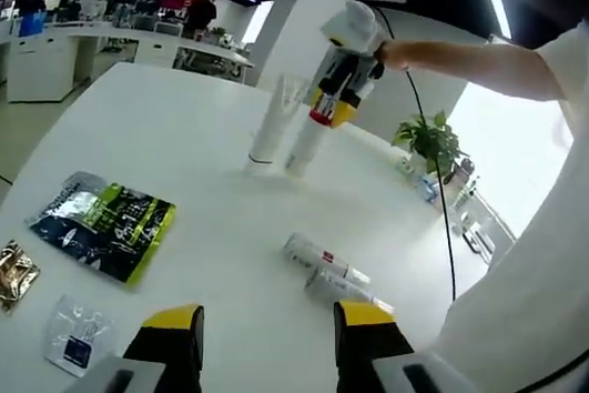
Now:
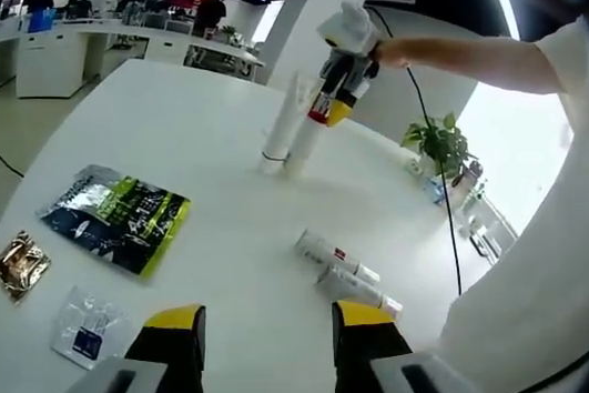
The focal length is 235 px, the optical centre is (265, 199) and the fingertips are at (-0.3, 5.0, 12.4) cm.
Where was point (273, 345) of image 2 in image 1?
[263, 350]
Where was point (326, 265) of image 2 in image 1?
[314, 269]
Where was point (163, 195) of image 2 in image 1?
[149, 202]
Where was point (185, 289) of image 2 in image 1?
[174, 294]
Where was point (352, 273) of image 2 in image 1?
[341, 276]
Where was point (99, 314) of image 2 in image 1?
[88, 323]
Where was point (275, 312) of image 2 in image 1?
[264, 317]
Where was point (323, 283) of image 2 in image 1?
[312, 287]
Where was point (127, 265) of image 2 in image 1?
[113, 273]
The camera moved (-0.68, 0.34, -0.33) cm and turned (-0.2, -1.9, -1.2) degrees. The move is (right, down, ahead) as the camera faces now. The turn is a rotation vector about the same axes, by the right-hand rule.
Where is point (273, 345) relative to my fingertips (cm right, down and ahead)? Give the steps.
Same point in image 1: (263, 350)
Lens distortion: too large to triangulate
Depth ≈ 18.4 cm
Right of the camera ≈ 0.7 cm
Down from the camera ≈ 13.3 cm
Offset = (right, down, depth) − fingertips = (0.7, 13.3, 18.4) − (-0.3, 5.0, 12.4) = (1.0, 8.3, 6.0) cm
Would closing now pinch that exact spot? no
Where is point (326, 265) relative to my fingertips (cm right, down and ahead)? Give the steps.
Same point in image 1: (314, 269)
Lens distortion: small
With the camera's turn undone = (314, 269) rotated by (0.2, 1.9, 1.2) degrees = (321, 270)
Disparity in x = 321 − 326 = -5 px, too small to triangulate
Depth ≈ 27.2 cm
Right of the camera ≈ 7.5 cm
Down from the camera ≈ 8.1 cm
Offset = (right, down, depth) − fingertips = (7.5, 8.1, 27.2) − (-0.3, 5.0, 12.4) = (7.8, 3.1, 14.8) cm
Would closing now pinch that exact spot? no
